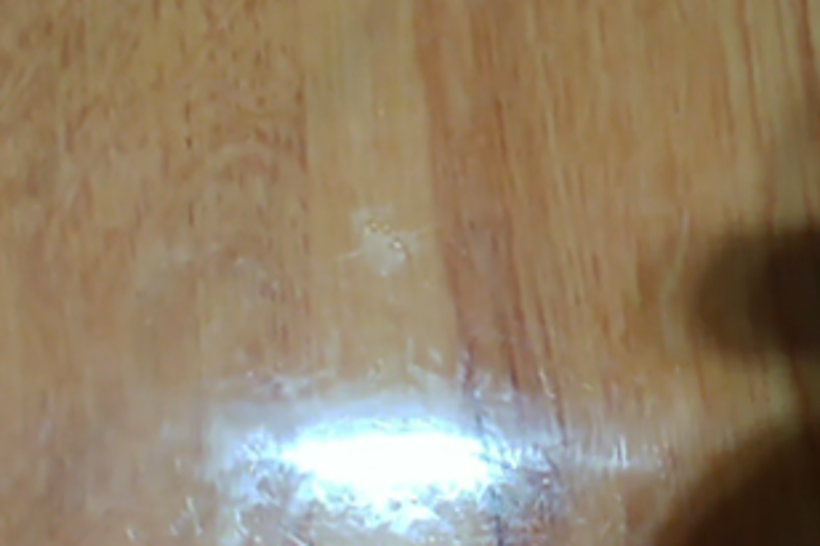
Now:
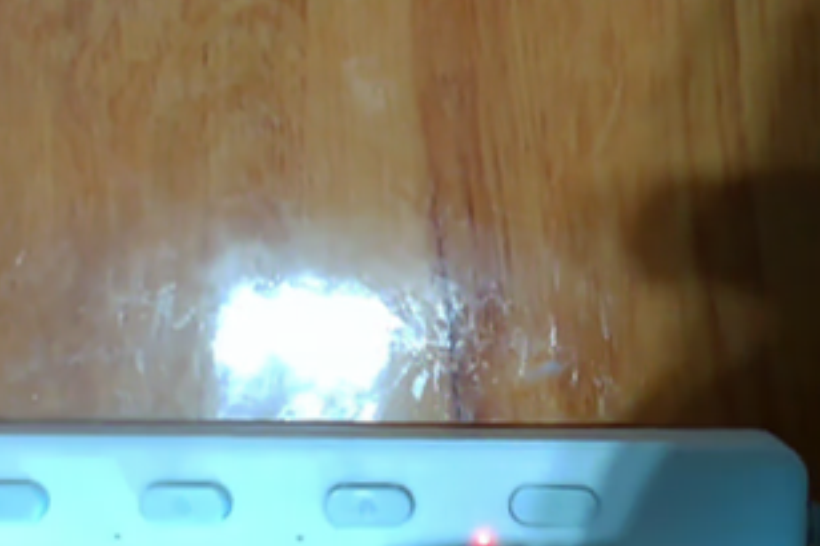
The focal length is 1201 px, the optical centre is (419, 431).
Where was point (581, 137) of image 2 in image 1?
[643, 283]
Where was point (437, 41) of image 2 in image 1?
[462, 181]
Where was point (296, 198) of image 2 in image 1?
[304, 375]
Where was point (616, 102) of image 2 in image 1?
[683, 240]
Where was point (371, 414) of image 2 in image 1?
out of view
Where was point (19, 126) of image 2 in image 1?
out of view
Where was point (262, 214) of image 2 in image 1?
[264, 396]
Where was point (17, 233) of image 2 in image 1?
out of view
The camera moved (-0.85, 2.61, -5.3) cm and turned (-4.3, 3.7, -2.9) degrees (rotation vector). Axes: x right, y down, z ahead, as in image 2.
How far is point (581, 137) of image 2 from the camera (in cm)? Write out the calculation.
Match in image 1: (643, 283)
Lens distortion: small
With the camera's turn undone = (643, 283) rotated by (4.3, -3.7, 2.9) degrees = (575, 202)
Parallax in y = 202 − 137 = 65 px
Pixels from centre = 202 − 431 = -229 px
Depth = (focal length × move down − pixels from centre × move ahead) / parallax = (1201 × 2.61 − (-229) × (-5.3)) / 65 = (3134.61 − 1213.7) / 65 = 1920.91 / 65 = 29.6 cm
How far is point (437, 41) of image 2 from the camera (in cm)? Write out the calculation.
Match in image 1: (462, 181)
Lens distortion: small
With the camera's turn undone = (462, 181) rotated by (4.3, -3.7, 2.9) degrees = (400, 86)
Parallax in y = 86 − 41 = 45 px
Pixels from centre = 86 − 431 = -345 px
Depth = (focal length × move down − pixels from centre × move ahead) / parallax = (1201 × 2.61 − (-345) × (-5.3)) / 45 = (3134.61 − 1828.5) / 45 = 1306.11 / 45 = 29.0 cm
